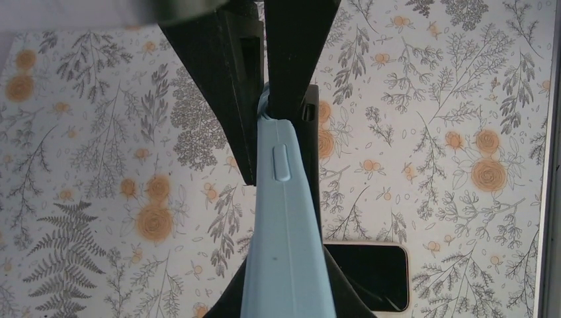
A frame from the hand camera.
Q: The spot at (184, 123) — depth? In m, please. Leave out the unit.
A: 0.36
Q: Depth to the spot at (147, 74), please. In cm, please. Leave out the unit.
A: 37
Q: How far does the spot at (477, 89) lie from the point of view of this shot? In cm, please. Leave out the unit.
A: 35
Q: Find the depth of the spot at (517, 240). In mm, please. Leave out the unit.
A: 322
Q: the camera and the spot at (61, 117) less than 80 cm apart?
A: yes
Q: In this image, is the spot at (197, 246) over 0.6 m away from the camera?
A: no
